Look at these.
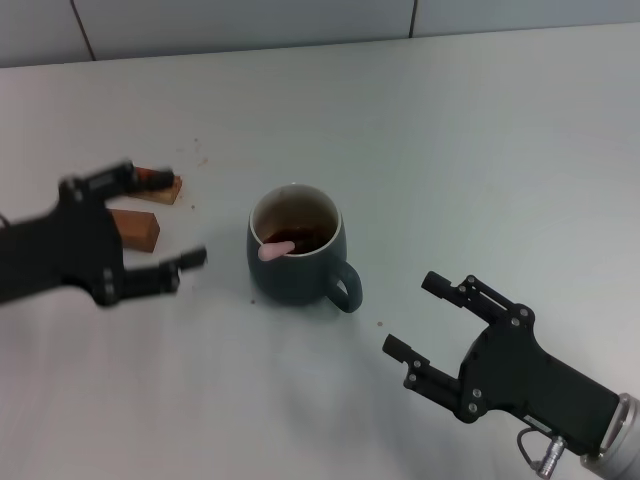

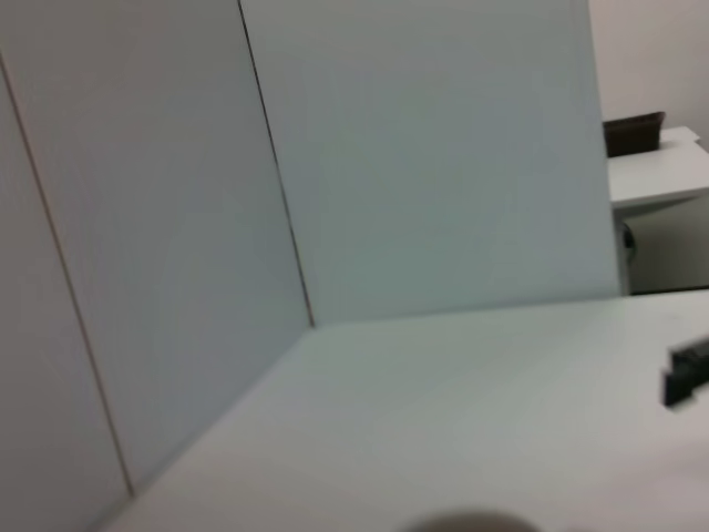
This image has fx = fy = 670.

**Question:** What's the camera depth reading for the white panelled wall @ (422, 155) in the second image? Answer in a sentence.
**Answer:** The depth is 823 millimeters.

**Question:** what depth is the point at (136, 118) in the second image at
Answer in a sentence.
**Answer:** It's 625 millimeters away.

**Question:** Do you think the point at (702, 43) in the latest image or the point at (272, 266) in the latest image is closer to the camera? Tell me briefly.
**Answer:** The point at (272, 266) in the latest image, I think.

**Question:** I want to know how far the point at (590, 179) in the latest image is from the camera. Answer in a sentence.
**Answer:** The point at (590, 179) in the latest image sits about 778 millimeters away.

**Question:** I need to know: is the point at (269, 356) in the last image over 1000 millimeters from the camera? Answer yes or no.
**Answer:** No.

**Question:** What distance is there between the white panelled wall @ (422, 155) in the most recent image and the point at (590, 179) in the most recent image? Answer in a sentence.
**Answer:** They're about 195 millimeters apart.

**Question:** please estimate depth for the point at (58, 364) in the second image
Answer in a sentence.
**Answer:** The depth is 518 millimeters.

